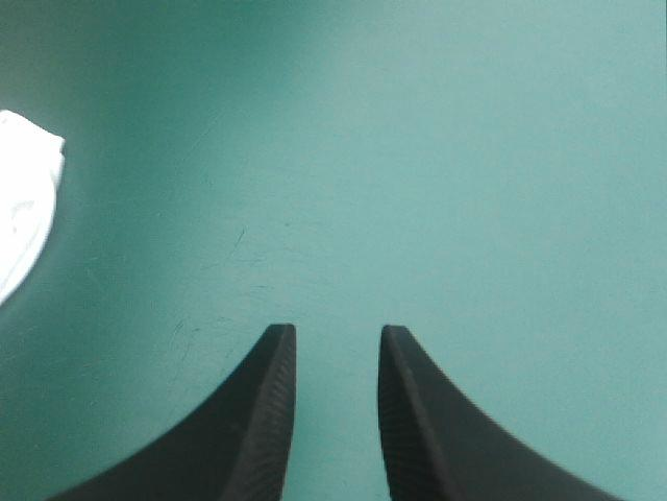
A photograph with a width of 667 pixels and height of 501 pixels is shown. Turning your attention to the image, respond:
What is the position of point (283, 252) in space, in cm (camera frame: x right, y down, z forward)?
(-3.9, 2.1, 41.6)

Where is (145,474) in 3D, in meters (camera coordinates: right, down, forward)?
(-0.023, 0.030, 0.064)

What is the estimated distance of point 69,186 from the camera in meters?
0.411

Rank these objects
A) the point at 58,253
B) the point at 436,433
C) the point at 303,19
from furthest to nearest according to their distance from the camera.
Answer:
the point at 303,19, the point at 58,253, the point at 436,433

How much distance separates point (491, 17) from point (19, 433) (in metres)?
0.532

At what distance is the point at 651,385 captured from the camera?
0.417 meters

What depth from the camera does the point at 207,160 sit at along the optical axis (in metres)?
0.431

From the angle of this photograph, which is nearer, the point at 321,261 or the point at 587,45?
the point at 321,261

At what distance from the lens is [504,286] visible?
16.87 inches

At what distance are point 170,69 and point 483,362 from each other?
0.359 metres

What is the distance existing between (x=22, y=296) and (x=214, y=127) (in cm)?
19.5

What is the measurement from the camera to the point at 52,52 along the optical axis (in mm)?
445

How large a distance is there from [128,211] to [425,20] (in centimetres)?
32.7

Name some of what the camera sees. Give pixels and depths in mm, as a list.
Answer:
- T-shirt [21,199]: 403 mm

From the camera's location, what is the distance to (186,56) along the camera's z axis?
458mm

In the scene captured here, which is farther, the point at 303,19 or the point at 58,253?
the point at 303,19

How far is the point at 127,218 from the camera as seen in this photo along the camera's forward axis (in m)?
0.408

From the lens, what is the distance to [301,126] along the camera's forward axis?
451 mm
